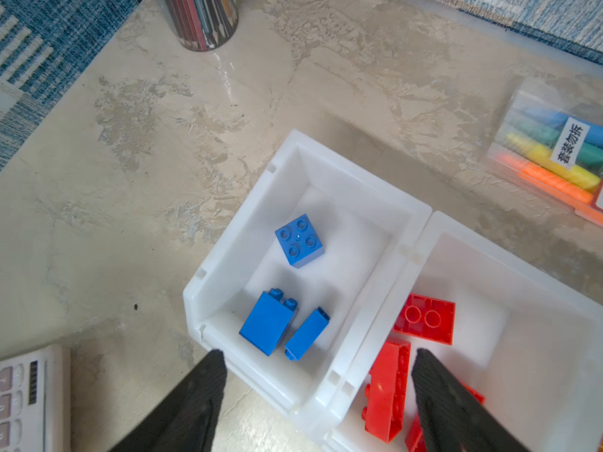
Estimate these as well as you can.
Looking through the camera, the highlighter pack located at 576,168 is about 0.217 m away.
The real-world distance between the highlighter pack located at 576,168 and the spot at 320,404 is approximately 0.294 m.
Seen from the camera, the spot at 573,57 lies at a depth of 0.269 m.
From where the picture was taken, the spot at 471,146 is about 0.255 m away.
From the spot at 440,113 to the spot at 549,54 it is 0.148 m.
